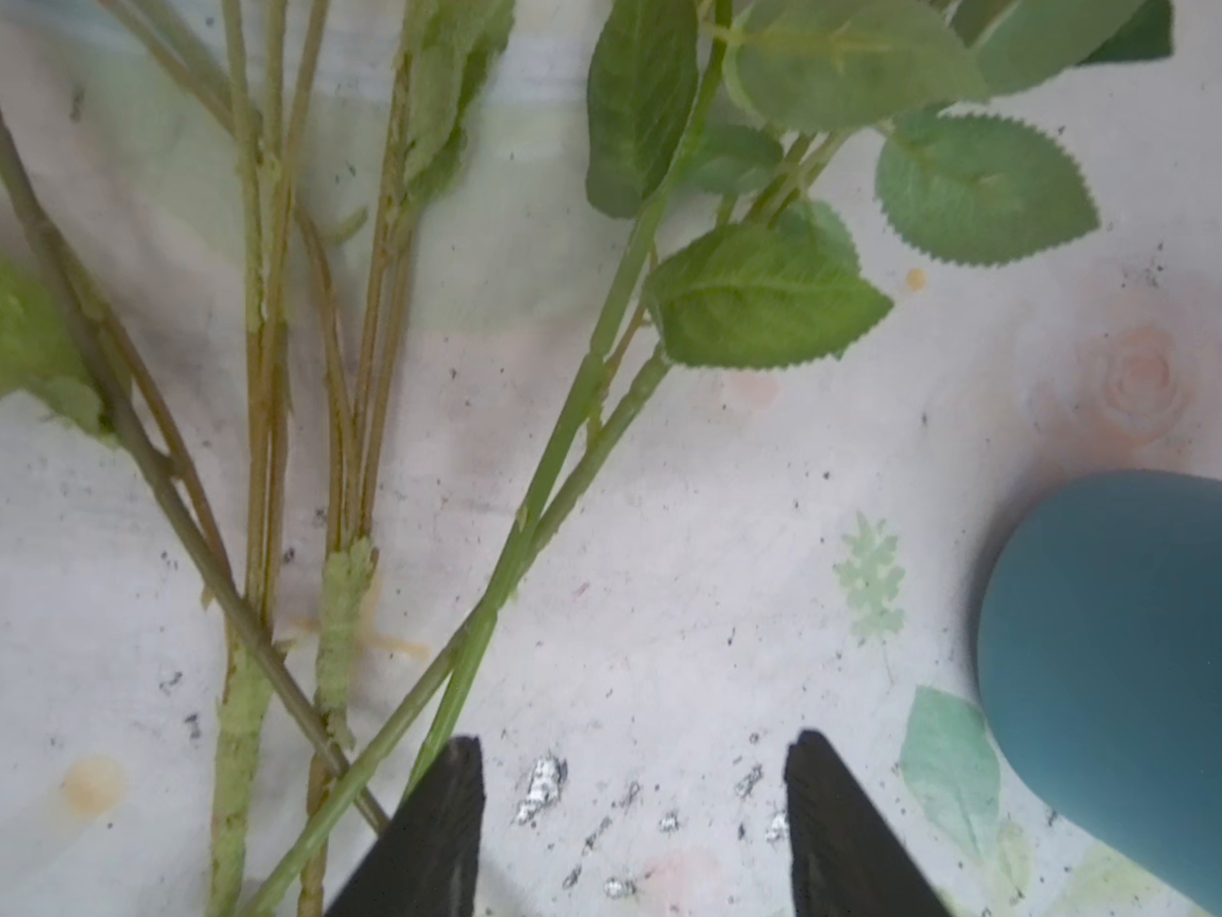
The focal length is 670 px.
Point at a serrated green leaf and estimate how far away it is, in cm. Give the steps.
Position in the image: (751, 300)
Opposite edges: (644, 296), (884, 296)
Size in the image = 884 - 644 = 240 px
True size ≈ 4.9 cm
Distance = focal length · true size / size in the image = 670 · 4.9 / 240 = 13.7 cm
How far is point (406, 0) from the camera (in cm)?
15.7
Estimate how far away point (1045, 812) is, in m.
0.21
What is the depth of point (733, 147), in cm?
14.6
